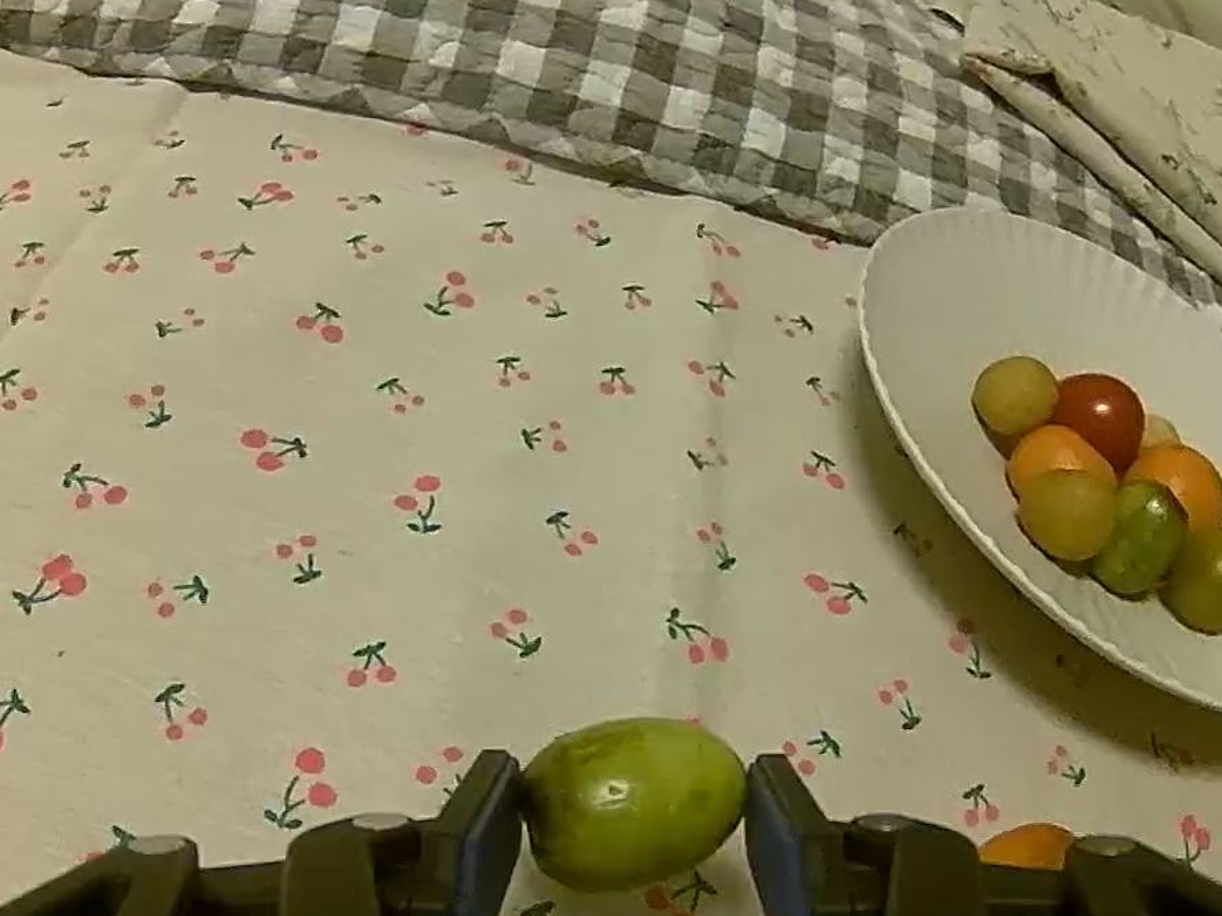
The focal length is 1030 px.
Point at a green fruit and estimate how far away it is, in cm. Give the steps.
Position in the image: (636, 799)
Edges: (615, 721), (655, 879)
Size in pixels = √((655 − 615)² + (879 − 721)²) = 163 px
True size ≈ 2.5 cm
Distance = focal length × true size ÷ size in pixels = 1030 × 2.5 ÷ 163 = 15.8 cm
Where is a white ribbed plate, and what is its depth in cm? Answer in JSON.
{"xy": [964, 291], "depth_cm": 33.7}
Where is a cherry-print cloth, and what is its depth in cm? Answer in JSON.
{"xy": [41, 464], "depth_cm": 22.2}
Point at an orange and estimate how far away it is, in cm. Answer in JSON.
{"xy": [1193, 484], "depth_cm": 28.9}
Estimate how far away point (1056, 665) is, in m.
0.280
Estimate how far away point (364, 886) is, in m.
0.090
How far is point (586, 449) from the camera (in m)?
0.273
